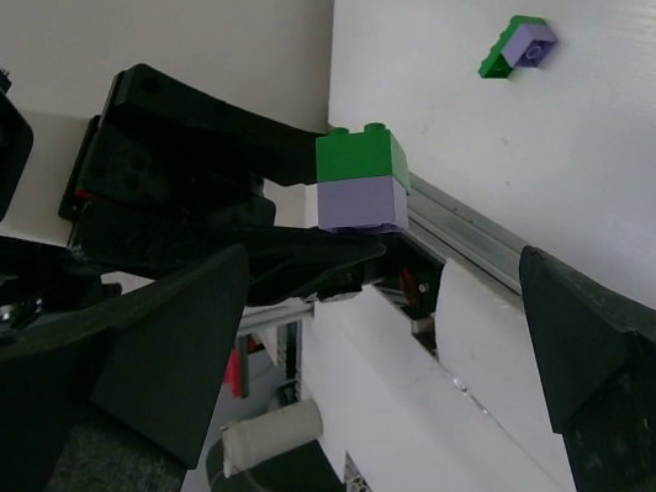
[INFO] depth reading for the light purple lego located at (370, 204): 0.20 meters
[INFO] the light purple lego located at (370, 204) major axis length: 0.04 meters
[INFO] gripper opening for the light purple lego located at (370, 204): 0.02 meters
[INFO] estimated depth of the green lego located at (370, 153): 0.20 meters
